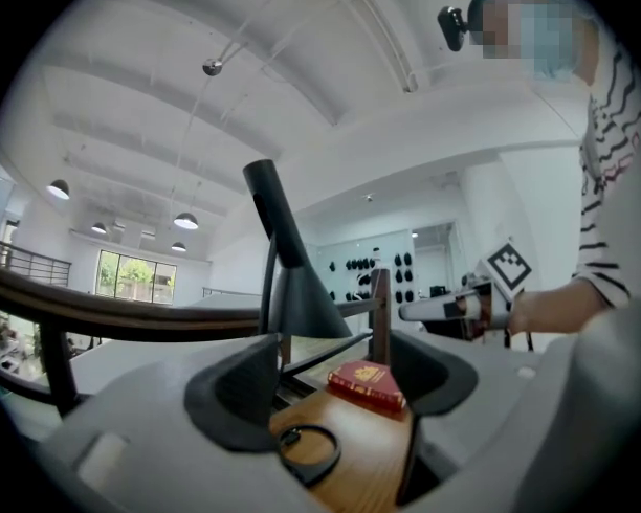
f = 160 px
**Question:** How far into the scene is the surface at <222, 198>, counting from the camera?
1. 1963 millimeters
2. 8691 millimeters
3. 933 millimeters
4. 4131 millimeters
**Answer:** 4. 4131 millimeters

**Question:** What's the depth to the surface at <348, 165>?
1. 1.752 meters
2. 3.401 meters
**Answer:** 1. 1.752 meters

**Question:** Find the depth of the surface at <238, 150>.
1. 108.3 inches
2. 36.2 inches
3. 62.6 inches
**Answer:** 1. 108.3 inches

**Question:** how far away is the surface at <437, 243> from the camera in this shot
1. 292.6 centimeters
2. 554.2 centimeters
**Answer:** 2. 554.2 centimeters

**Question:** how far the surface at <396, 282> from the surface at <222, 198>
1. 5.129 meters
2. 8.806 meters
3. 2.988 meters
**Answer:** 1. 5.129 meters

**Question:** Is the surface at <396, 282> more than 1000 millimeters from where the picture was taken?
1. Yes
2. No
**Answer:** 1. Yes

